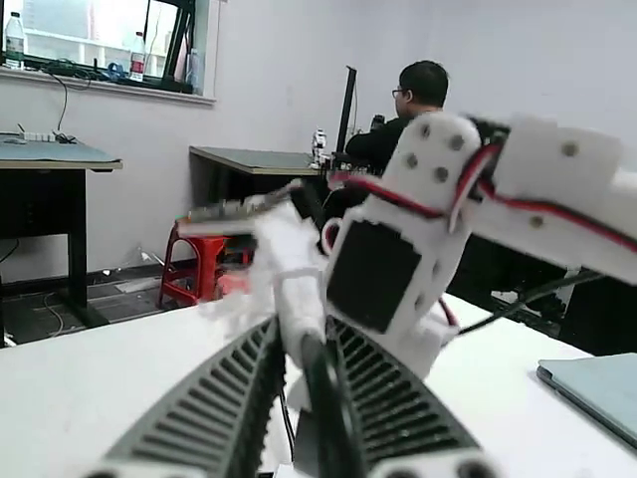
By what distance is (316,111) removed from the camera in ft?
9.401

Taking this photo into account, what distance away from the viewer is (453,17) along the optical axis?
277.3 cm

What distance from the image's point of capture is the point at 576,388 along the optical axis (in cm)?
46.6

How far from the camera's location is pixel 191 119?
2.405m

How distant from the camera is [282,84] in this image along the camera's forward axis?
2682 millimetres

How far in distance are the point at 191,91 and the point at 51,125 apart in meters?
0.716

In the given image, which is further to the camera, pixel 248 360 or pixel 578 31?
pixel 578 31

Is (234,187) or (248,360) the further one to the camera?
(234,187)

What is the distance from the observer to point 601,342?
1465 millimetres

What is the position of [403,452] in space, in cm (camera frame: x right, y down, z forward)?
(1.5, 3.7, 7.9)

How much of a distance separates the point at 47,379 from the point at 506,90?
270.7 cm

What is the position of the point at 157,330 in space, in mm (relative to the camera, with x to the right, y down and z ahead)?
(-179, 100, 502)

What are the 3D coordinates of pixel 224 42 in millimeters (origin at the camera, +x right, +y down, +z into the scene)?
(-501, -1055, 2402)

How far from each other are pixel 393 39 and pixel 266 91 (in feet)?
3.250

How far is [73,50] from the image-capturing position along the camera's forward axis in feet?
6.804

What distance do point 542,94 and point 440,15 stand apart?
0.876m

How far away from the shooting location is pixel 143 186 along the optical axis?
2.323 m

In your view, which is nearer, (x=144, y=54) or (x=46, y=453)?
(x=46, y=453)

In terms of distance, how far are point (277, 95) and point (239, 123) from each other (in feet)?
0.999

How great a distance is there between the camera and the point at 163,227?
95.67 inches

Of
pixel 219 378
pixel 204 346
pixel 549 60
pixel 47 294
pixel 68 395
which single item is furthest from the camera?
pixel 549 60

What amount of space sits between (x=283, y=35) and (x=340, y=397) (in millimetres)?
2798

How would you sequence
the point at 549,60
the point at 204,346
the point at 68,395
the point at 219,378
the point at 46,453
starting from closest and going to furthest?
the point at 219,378
the point at 46,453
the point at 68,395
the point at 204,346
the point at 549,60
